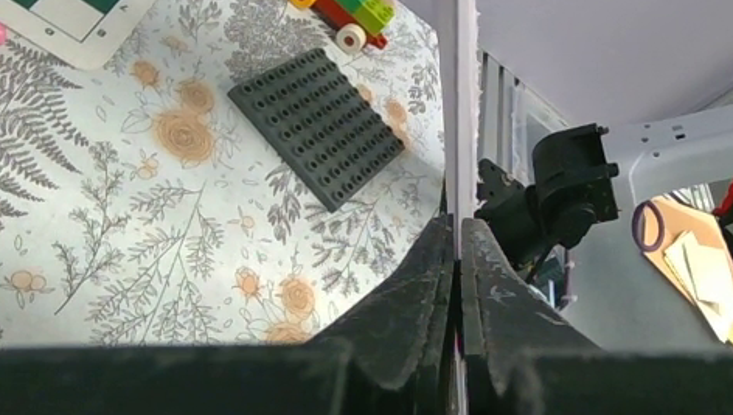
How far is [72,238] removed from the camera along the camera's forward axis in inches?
16.47

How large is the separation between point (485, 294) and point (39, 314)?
1.144 feet

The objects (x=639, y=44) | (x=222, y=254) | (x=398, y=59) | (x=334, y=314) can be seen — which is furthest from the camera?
(x=639, y=44)

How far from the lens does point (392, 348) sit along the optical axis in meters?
0.079

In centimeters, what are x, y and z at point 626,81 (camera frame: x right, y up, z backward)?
(35.9, 17.2, -87.2)

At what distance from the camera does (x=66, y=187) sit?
1.415 feet

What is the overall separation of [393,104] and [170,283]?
0.325m

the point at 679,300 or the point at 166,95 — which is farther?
the point at 679,300

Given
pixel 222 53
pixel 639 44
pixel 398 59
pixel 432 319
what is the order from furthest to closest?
pixel 639 44
pixel 398 59
pixel 222 53
pixel 432 319

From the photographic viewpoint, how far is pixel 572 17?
81.7cm

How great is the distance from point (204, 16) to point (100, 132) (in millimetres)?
165

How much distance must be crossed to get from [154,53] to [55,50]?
7.2cm

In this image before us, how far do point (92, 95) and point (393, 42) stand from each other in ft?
1.197

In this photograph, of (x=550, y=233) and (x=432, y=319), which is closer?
(x=432, y=319)

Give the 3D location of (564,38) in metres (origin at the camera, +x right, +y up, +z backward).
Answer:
(0.260, 0.222, -0.839)

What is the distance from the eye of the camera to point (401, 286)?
4.03 inches

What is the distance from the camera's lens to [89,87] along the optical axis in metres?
0.476

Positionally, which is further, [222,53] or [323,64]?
[323,64]

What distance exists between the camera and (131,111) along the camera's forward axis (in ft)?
1.597

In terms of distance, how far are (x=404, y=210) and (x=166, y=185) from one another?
0.219 m

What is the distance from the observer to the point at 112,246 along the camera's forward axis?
43.1 cm

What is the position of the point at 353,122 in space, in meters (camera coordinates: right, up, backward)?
(-0.010, 0.079, -0.616)

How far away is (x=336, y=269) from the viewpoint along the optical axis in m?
0.528
